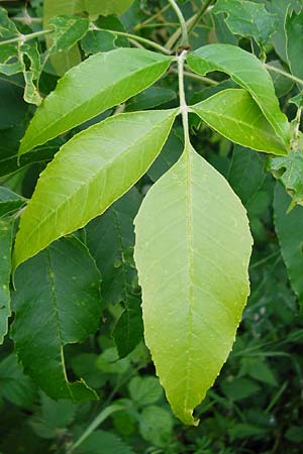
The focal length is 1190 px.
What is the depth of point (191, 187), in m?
0.44
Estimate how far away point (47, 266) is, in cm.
53.9
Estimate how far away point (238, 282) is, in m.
0.43
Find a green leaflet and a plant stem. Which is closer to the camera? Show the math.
Green leaflet: pixel (191, 276), depth: about 42.3 cm
Plant stem: pixel (183, 97), depth: about 47.9 cm
Depths: 42.3 < 47.9
Closer to the camera: green leaflet
